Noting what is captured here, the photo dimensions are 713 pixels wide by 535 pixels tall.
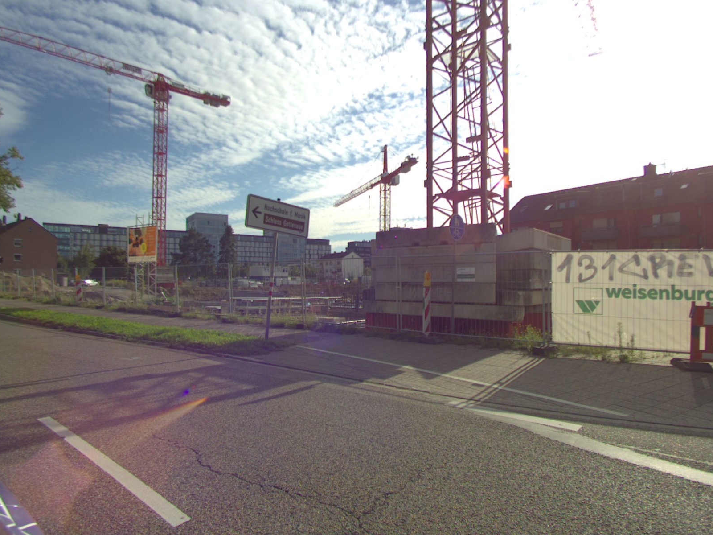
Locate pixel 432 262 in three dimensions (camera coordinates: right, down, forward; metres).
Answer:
(2.14, -0.13, 12.61)

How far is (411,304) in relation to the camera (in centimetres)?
1298

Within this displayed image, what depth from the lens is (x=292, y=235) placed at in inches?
410

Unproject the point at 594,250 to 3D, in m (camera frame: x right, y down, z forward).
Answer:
(4.45, -0.31, 8.45)

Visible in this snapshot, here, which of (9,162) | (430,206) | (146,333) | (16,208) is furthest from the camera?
(16,208)

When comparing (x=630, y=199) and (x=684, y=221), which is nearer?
(x=684, y=221)

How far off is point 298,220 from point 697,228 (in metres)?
50.1

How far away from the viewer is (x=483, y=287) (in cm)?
1166

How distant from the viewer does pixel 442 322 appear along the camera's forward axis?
1456cm

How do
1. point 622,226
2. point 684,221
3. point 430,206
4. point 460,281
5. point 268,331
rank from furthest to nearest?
point 622,226 > point 684,221 > point 430,206 > point 268,331 > point 460,281

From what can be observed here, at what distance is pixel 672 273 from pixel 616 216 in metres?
49.5

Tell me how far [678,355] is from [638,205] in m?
48.5

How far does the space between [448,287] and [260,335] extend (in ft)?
17.1

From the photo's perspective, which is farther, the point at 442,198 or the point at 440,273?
the point at 442,198

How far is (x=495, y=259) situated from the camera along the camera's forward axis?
37.7 ft

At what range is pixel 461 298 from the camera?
12029mm

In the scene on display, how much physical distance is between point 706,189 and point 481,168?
1768 inches

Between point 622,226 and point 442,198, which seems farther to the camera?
point 622,226

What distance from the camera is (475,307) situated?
11840mm

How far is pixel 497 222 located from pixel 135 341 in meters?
11.1

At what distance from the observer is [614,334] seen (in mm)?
8423

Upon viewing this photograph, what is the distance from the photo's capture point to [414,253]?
513 inches

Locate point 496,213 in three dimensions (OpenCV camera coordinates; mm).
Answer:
(4595, -1716, 14765)
